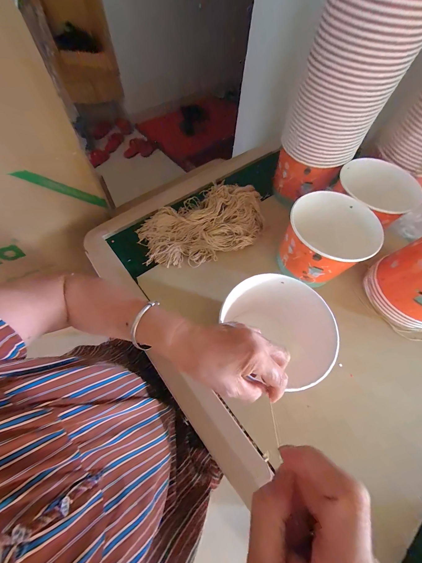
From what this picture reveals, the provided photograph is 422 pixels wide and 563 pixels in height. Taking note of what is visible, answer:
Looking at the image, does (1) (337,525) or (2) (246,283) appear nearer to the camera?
(1) (337,525)

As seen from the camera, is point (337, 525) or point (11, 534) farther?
point (11, 534)

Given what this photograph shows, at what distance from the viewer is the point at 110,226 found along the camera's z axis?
53.5 centimetres

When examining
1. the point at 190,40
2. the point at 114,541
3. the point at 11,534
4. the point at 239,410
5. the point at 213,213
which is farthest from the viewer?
the point at 213,213

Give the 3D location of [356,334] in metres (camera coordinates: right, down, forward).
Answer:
(0.290, 0.106, 0.443)

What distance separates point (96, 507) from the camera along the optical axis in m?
0.220

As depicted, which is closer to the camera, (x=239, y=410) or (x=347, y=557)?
(x=347, y=557)

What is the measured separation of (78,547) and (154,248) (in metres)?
0.441

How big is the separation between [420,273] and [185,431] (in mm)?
548

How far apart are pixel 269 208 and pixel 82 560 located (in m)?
0.720

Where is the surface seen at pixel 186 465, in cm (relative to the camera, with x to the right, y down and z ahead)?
(-4.8, 36.7, 44.3)

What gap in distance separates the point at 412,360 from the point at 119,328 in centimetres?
53.4

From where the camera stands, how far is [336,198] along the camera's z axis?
0.427 meters

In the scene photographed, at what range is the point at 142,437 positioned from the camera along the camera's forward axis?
32.5 centimetres

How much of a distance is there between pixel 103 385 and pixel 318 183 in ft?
1.895

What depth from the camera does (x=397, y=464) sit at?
1.059 feet

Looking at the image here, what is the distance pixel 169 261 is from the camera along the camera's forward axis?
0.493 meters

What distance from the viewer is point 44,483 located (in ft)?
0.628

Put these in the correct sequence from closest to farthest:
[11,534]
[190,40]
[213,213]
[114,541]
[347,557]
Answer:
[347,557], [11,534], [114,541], [190,40], [213,213]

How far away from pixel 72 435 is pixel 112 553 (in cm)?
11.6

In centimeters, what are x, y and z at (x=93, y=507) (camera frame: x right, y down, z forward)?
(-11.5, 22.2, 21.8)

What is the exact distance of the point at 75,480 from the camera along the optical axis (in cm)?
21.7

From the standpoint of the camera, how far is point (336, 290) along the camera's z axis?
48.2 centimetres
